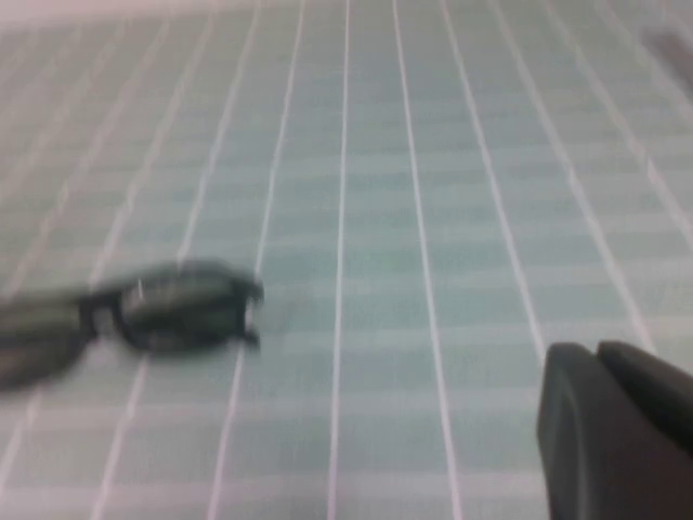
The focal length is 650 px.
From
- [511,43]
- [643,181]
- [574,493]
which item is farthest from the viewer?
[511,43]

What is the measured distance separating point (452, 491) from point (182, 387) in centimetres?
13.6

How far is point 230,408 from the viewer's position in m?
0.31

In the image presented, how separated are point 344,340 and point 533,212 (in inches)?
5.95

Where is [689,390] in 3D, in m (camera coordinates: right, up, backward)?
(0.049, -0.016, -0.093)

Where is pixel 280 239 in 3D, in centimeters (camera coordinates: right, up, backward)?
(-3.9, 2.1, -40.5)

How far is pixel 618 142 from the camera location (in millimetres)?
452

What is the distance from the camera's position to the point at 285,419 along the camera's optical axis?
0.987ft

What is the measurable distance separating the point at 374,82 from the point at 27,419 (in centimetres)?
37.6

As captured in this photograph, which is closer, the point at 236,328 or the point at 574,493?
the point at 574,493

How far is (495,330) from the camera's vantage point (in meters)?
0.33

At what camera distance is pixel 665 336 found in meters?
0.32

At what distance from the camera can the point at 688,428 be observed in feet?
0.28

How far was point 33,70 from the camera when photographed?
25.41 inches

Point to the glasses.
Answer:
(131, 319)

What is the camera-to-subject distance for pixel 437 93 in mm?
531

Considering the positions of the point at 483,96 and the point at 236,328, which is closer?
the point at 236,328

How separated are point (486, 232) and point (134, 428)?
0.22 m
